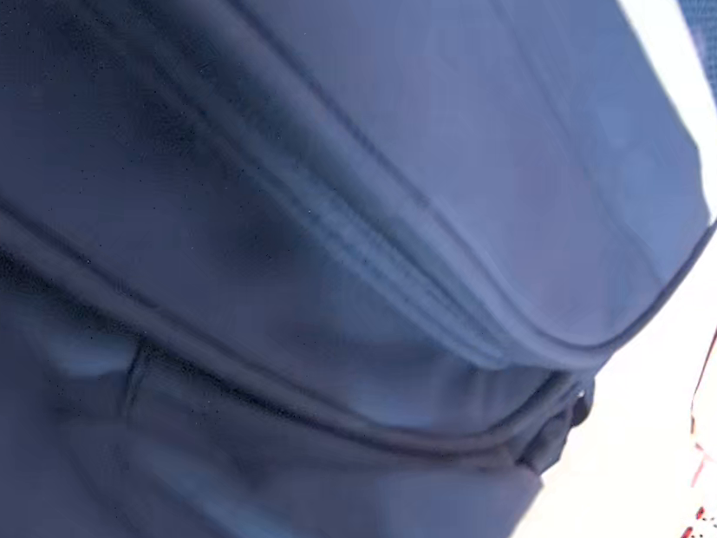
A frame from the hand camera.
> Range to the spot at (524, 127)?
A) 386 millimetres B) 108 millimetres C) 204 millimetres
B
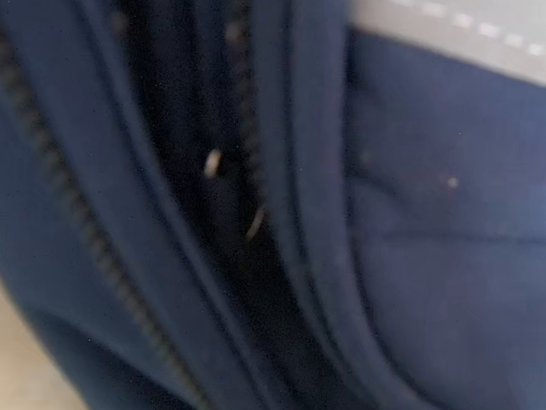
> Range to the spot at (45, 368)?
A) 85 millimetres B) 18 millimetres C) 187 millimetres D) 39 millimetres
A
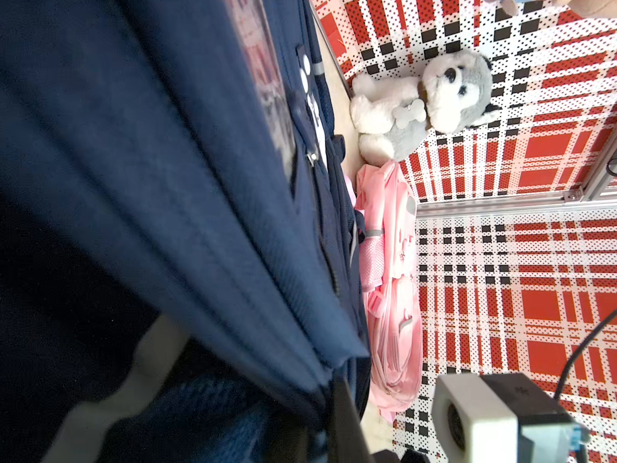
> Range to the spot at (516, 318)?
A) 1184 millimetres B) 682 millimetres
B
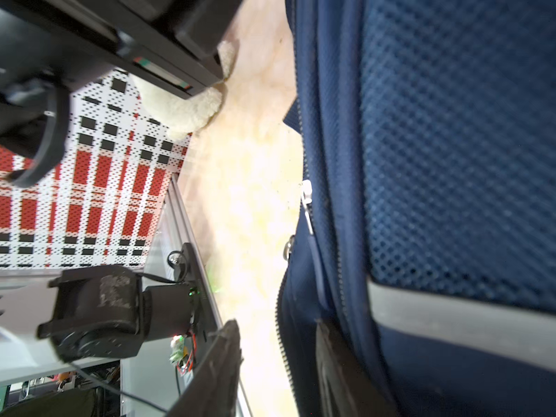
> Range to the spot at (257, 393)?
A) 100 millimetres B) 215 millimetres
B
